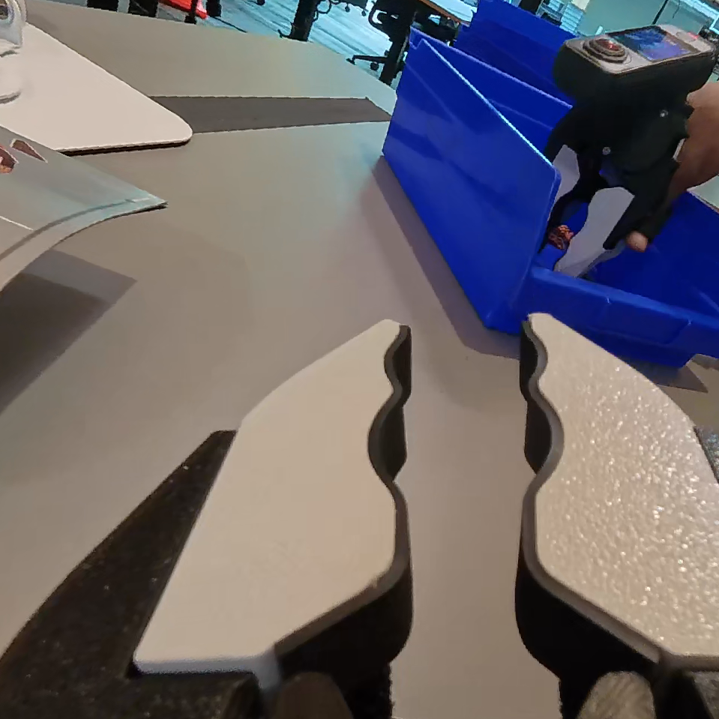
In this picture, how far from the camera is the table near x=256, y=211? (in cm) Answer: 37.0
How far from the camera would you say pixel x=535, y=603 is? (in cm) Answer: 6.9
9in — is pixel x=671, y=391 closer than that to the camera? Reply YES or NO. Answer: NO.
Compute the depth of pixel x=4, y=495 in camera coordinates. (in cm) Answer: 18.2
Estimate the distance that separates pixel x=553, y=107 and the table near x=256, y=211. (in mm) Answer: 343
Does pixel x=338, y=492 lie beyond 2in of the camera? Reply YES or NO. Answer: YES.
